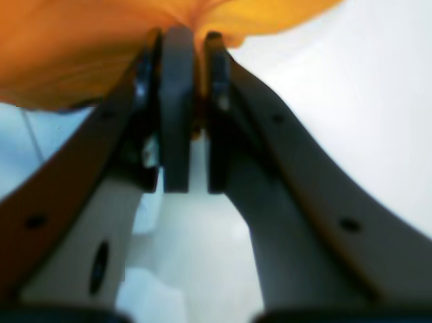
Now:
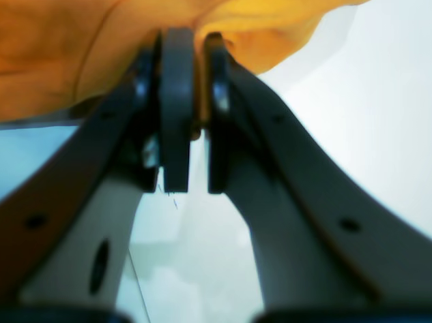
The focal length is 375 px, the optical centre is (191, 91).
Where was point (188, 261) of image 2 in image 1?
[168, 282]
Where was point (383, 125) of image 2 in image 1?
[419, 98]
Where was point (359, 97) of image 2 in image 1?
[387, 63]
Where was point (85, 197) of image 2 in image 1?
on the gripper
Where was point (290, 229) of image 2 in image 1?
on the gripper
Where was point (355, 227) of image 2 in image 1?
on the gripper
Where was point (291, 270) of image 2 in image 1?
on the gripper
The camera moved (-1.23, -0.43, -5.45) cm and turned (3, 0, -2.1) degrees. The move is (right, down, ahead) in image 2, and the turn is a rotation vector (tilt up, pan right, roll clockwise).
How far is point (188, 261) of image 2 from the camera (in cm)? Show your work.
Same point in image 1: (168, 282)
Lens distortion: small
With the camera's turn undone = (168, 282) rotated by (-3, 0, 2.1) degrees = (160, 306)
Disparity in y = 306 − 261 = 45 px
Pixels from centre = 306 − 91 = 215 px
Depth = (focal length × move down − pixels from centre × move ahead) / disparity = (375 × (-0.43) − 215 × (-5.45)) / 45 = (-161.25 − (-1171.75)) / 45 = 1010.5 / 45 = 22.5 cm
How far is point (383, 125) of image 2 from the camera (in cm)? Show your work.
Same point in image 1: (419, 98)
Lens distortion: small
With the camera's turn undone = (419, 98) rotated by (-3, 0, 2.1) degrees = (419, 126)
Disparity in x = 419 − 383 = 36 px
Pixels from centre = 419 − 191 = 228 px
Depth = (focal length × move right − pixels from centre × move ahead) / disparity = (375 × (-1.23) − 228 × (-5.45)) / 36 = (-461.25 − (-1242.6)) / 36 = 781.35 / 36 = 21.7 cm
